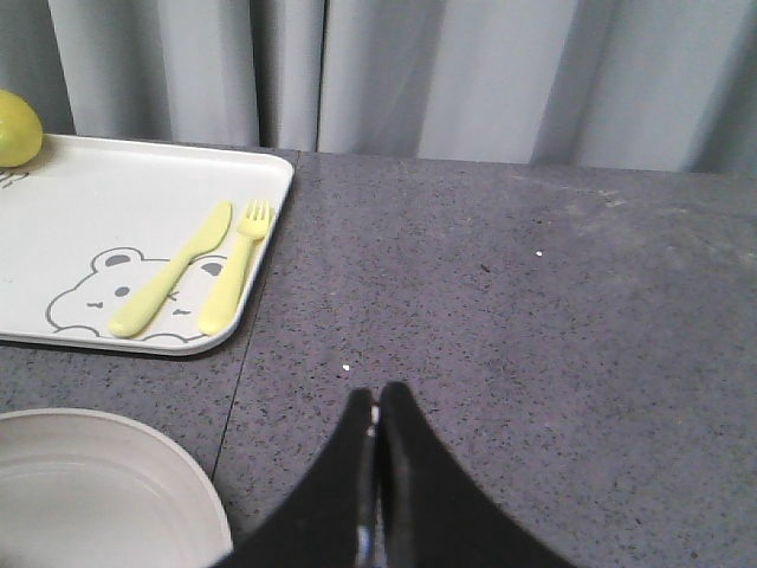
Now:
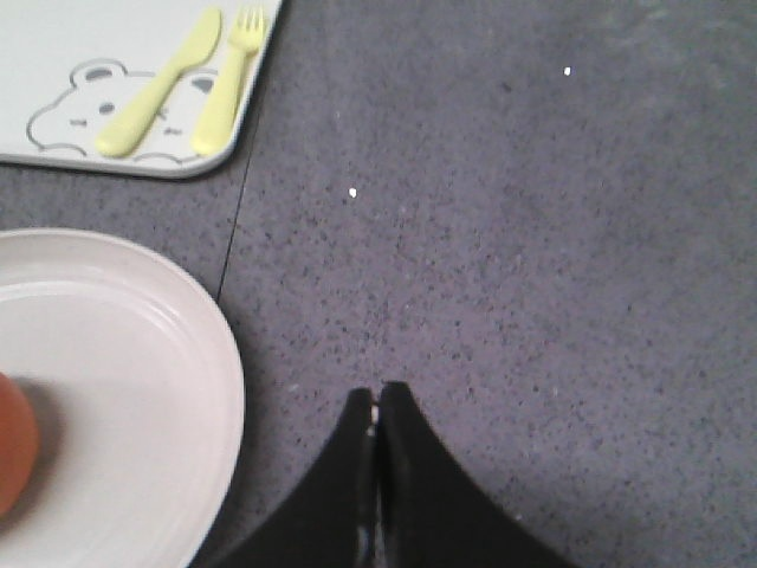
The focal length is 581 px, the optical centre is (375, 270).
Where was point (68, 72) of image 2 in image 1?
[89, 259]
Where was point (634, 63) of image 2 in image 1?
[599, 246]
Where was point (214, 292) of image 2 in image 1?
[209, 471]
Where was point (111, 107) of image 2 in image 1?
[127, 290]
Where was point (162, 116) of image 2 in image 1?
[173, 298]
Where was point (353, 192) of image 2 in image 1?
[346, 367]
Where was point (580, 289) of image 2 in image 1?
[566, 464]
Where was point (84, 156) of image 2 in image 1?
[97, 337]
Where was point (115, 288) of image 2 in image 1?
[114, 468]
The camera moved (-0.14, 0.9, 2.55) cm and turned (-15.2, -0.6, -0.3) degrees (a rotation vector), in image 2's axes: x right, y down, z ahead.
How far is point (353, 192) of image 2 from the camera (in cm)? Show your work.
In image 1: (346, 367)
Lens distortion: small
With the camera's turn undone = (346, 367) rotated by (15.2, 0.6, 0.3) degrees = (352, 212)
Shift in y = 212 - 192 = 20 px
Pixels from centre = 212 - 270 = -58 px
Depth = (focal length * move down - pixels from centre * move ahead) / shift = (581 * 0.9 - (-58) * 2.55) / 20 = (522.9 - (-147.9)) / 20 = 670.8 / 20 = 33.5 cm
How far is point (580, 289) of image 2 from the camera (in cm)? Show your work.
In image 1: (566, 464)
Lens distortion: small
With the camera's turn undone = (566, 464) rotated by (15.2, 0.6, 0.3) degrees = (562, 304)
Shift in x = 562 - 580 = -18 px
Pixels from centre = 562 - 375 = 187 px
Depth = (focal length * move right - pixels from centre * move ahead) / shift = (581 * (-0.14) - 187 * 2.55) / (-18) = (-81.34 - 476.85) / (-18) = -558.19 / (-18) = 31.0 cm
